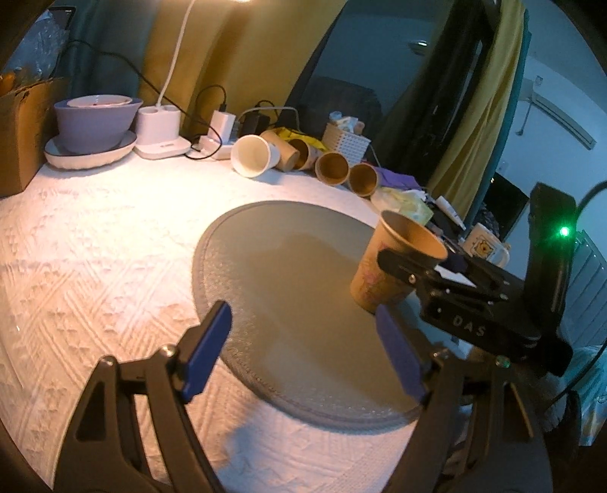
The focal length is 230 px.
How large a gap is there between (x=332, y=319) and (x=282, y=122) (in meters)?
0.51

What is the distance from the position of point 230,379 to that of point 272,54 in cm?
53.5

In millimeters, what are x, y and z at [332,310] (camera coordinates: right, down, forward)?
(27, 58, 200)

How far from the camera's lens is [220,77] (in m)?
0.35

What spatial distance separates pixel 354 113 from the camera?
745 millimetres

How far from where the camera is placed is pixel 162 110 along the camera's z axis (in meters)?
0.31

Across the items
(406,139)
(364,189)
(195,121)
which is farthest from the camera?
(406,139)

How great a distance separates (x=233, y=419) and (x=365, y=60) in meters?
0.92

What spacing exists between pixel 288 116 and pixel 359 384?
57.4 centimetres

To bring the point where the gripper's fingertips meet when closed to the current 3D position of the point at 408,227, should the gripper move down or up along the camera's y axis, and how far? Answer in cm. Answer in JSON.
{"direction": "up", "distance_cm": 5.4}

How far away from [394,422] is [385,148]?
1.19 metres

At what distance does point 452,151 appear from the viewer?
930 millimetres

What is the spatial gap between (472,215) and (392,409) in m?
1.25

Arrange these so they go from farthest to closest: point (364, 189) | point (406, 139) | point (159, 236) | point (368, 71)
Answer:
point (406, 139) > point (368, 71) > point (364, 189) > point (159, 236)

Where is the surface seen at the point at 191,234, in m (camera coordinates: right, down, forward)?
(-0.110, -0.011, 0.212)

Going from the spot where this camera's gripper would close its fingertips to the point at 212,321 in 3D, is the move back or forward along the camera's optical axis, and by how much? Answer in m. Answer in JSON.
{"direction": "back", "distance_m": 0.037}

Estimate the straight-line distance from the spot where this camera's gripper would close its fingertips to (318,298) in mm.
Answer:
78

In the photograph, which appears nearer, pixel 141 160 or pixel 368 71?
pixel 141 160

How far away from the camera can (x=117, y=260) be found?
146mm

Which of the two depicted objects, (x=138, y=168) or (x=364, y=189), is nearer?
(x=138, y=168)

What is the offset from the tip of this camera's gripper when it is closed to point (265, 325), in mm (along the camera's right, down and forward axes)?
(-27, 24, 33)

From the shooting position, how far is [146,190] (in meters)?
0.23

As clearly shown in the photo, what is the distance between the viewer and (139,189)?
0.23 m

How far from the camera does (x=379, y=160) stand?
1110 millimetres

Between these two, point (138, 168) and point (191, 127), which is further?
point (191, 127)

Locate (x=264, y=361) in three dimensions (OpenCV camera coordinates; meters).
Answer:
(-0.025, 0.077, 0.140)

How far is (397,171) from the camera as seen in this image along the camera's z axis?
3.741 ft
